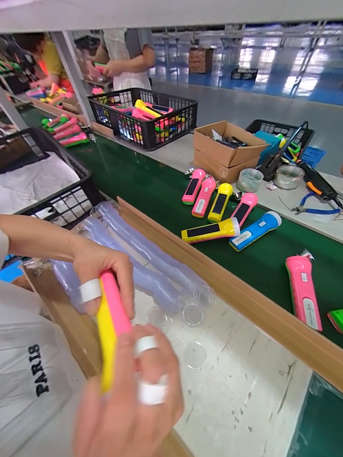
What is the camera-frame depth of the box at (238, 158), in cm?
67.9
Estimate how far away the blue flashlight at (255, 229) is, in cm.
49.0
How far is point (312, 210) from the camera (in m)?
0.546
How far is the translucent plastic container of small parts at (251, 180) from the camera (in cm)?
62.4
